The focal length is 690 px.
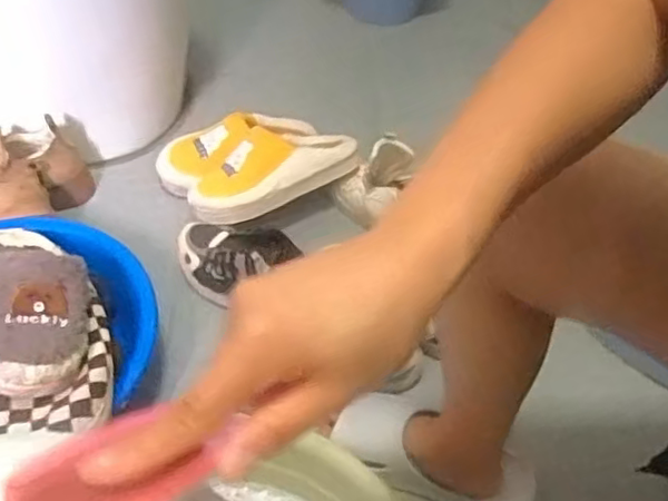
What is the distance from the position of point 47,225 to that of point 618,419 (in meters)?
0.747

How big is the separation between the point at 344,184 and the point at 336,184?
0.012 meters

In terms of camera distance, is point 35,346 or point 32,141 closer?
point 35,346

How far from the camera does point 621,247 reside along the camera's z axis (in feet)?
1.465

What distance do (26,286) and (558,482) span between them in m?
0.618

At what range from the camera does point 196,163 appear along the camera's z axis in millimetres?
1015

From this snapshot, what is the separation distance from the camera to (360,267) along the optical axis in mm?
299

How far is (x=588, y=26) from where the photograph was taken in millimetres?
341

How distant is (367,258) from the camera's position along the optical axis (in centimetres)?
30.3

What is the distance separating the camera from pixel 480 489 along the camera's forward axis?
28.99 inches

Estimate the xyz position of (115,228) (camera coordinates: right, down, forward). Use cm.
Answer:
(-32.2, -3.1, 101.5)

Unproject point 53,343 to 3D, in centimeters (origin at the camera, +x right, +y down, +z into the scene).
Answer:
(-28.2, 9.4, 69.2)

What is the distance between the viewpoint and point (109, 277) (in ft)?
2.773

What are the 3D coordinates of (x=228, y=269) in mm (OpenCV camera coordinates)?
(-134, 25, 876)

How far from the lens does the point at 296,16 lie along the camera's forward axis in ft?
4.374

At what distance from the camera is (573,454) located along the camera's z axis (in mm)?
792

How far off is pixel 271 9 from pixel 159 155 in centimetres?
46.1

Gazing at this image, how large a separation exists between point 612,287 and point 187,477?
0.311 m

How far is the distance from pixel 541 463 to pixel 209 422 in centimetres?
61.1
